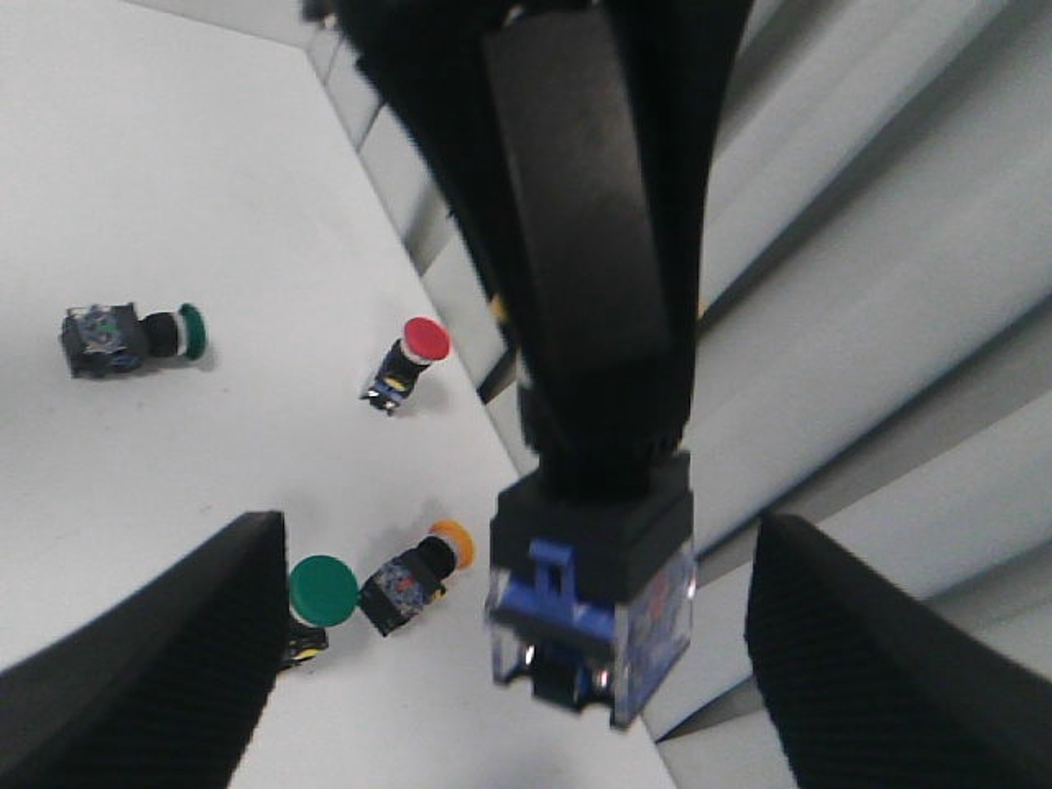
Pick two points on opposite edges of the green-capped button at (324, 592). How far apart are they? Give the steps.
Actual span: about 3.7 cm
Endpoints: (324, 556), (324, 627)
Span in pixels = 627 - 556 = 71 px
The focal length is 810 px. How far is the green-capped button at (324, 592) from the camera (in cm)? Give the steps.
Depth = focal length * actual span / span in pixels = 810 * 3.7 / 71 = 42.2 cm
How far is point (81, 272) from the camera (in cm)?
54.6
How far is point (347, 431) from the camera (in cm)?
59.8
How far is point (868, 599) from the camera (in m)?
0.089
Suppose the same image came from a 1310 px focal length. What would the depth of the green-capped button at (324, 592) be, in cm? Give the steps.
Depth = focal length * actual span / span in pixels = 1310 * 3.7 / 71 = 68.3 cm
